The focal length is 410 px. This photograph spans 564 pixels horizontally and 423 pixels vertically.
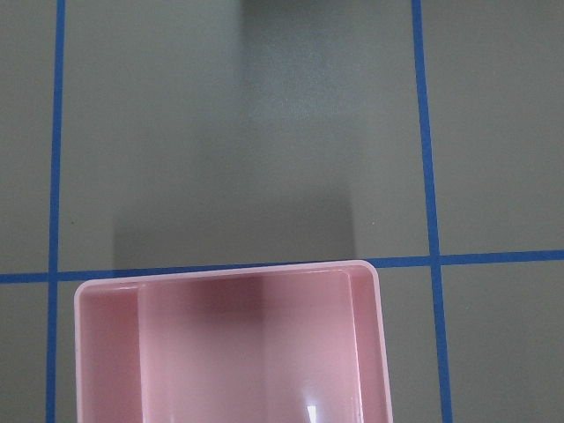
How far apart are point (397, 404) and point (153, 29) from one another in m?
0.481

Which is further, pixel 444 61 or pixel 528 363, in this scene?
pixel 444 61

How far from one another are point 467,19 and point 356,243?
0.274 meters

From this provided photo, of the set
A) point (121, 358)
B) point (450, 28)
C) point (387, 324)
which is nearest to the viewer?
point (121, 358)

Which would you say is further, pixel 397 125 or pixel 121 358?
pixel 397 125

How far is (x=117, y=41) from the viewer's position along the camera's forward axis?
46.2 cm

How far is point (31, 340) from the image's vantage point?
434 mm

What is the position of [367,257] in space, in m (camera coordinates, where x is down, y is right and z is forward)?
(0.050, 0.088, 0.424)

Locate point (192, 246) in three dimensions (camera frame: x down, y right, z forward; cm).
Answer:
(3.9, -9.7, 43.5)

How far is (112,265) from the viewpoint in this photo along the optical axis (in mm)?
437

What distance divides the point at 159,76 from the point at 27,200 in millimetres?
201

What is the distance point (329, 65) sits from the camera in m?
0.447

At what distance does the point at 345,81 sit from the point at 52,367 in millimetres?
438

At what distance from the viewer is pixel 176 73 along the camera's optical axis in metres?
0.455

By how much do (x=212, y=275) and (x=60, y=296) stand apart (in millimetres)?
215

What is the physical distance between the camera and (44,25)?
46.9cm

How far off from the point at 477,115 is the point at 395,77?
0.096m

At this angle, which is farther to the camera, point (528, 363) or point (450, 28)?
point (450, 28)

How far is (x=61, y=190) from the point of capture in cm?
44.8

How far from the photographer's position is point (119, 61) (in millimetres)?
460

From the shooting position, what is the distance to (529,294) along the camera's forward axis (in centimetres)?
41.3

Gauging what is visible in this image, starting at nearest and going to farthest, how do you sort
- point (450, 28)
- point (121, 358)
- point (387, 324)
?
point (121, 358) → point (387, 324) → point (450, 28)

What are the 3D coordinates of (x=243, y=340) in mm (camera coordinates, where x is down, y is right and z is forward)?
(135, -41, 420)
